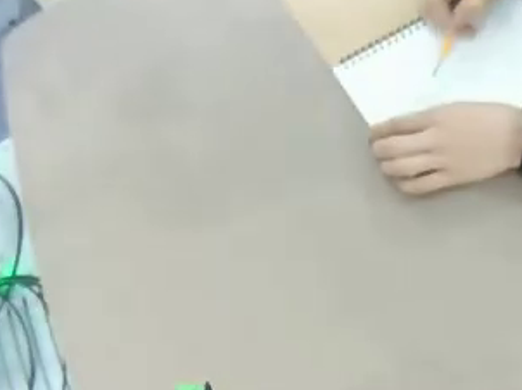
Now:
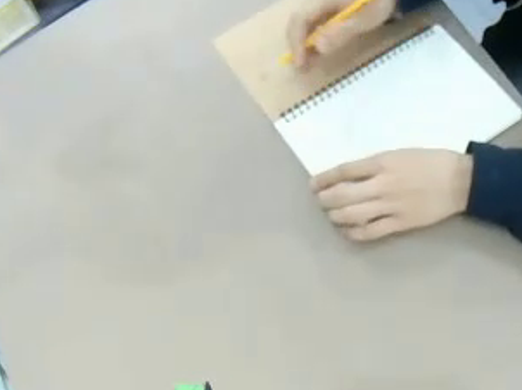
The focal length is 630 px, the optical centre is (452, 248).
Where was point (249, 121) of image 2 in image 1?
[308, 67]
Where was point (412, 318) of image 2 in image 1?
[459, 271]
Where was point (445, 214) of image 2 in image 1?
[498, 170]
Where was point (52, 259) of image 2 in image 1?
[103, 195]
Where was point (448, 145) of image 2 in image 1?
[506, 99]
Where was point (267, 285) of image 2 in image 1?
[315, 230]
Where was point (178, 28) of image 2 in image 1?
out of view
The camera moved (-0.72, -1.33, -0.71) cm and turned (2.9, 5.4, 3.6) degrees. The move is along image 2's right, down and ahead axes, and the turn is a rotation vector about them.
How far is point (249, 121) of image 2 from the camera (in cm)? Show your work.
In image 1: (308, 67)
Lens distortion: too large to triangulate
Depth: about 60.5 cm
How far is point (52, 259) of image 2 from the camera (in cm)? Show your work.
In image 1: (103, 195)
Lens distortion: too large to triangulate
Depth: about 54.1 cm
